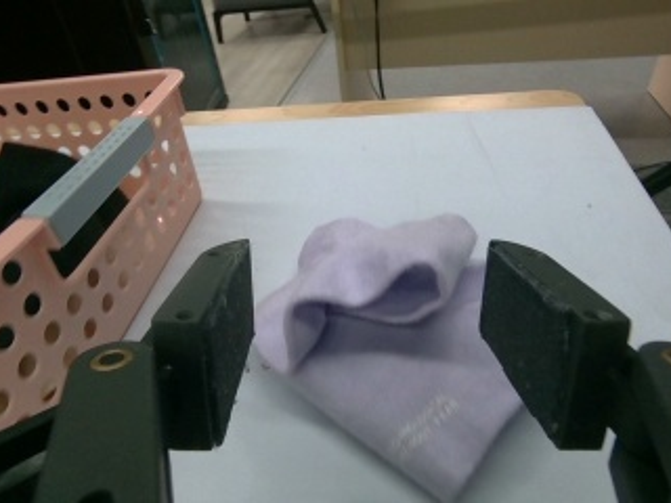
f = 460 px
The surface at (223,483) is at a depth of 15.9 cm.
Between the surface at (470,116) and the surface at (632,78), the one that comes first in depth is the surface at (470,116).
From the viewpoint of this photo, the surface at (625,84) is 187.4 cm away.
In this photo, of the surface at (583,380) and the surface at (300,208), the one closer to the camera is the surface at (583,380).
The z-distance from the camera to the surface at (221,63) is 280.2 cm.
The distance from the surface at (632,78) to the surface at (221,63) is 219.1 cm.
